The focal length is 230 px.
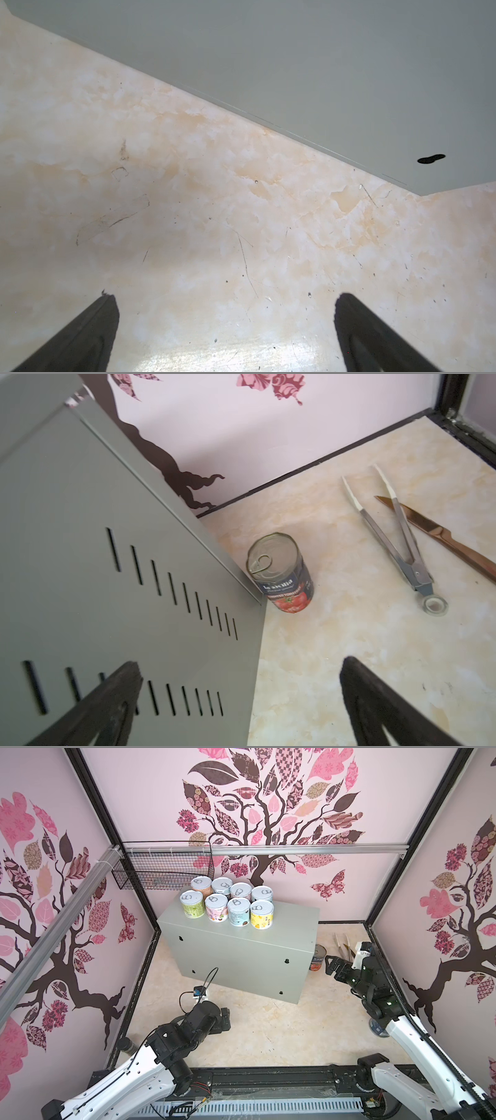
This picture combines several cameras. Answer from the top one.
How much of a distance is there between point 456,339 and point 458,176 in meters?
0.184

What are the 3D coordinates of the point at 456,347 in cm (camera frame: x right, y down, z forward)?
(24.2, 17.8, 30.8)

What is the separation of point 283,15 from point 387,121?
0.137 meters

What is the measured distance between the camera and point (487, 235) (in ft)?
1.228

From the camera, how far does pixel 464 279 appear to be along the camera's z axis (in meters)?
0.338

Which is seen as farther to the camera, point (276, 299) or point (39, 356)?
point (276, 299)

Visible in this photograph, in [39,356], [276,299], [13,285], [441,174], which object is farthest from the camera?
[441,174]

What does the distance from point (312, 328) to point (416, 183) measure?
0.697 feet

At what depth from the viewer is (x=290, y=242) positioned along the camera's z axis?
262 millimetres

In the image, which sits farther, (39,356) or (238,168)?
(238,168)

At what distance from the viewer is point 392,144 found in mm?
257

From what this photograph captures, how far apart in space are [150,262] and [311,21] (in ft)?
0.726

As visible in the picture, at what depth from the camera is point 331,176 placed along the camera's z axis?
0.301 meters

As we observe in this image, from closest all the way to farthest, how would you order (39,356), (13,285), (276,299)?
(39,356)
(13,285)
(276,299)

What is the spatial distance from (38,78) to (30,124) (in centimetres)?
4.7

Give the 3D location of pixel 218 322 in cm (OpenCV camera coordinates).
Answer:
(-2.9, 11.9, 21.8)

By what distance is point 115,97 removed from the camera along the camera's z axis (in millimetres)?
227

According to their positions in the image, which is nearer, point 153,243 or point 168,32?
point 168,32

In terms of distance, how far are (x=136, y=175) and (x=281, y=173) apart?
16.1 centimetres

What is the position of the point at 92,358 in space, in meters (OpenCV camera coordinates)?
(-0.055, 0.057, 0.078)

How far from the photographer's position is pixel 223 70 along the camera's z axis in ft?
0.700

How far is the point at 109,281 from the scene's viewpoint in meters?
0.193

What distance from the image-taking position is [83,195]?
0.652ft
